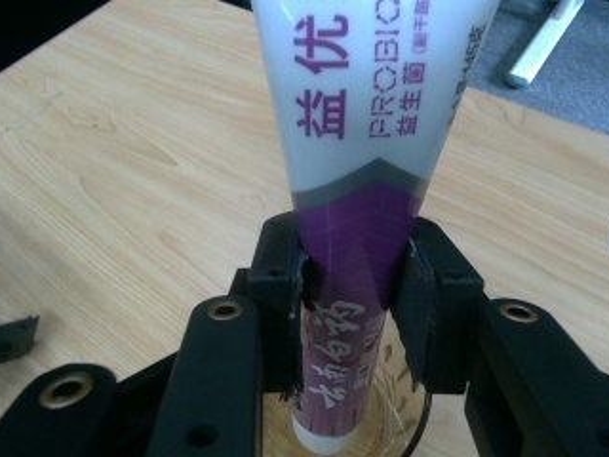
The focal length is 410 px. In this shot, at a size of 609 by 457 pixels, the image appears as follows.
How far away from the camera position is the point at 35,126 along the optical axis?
1.168 ft

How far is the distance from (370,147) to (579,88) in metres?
1.424

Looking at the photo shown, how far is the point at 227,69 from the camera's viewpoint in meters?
0.384

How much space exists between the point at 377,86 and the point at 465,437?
208 mm

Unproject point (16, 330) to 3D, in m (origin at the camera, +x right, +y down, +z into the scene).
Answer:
(-0.162, 0.057, 0.231)

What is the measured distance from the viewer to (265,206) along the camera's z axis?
297 mm

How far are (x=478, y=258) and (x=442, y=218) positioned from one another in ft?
0.118

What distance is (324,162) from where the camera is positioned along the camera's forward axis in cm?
7.2

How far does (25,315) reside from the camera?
10.34 inches

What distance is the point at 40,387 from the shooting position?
0.058 meters

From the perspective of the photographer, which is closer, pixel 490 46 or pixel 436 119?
pixel 436 119

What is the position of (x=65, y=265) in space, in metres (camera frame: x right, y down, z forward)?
(-0.162, 0.025, 0.279)

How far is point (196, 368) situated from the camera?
5.9 cm

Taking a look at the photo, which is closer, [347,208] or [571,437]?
[571,437]

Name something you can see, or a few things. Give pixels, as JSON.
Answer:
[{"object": "clear glass cup", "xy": [396, 419]}]

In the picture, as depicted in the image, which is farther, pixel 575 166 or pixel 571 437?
pixel 575 166

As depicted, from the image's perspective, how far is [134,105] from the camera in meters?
0.363

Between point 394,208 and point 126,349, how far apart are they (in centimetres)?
22.3
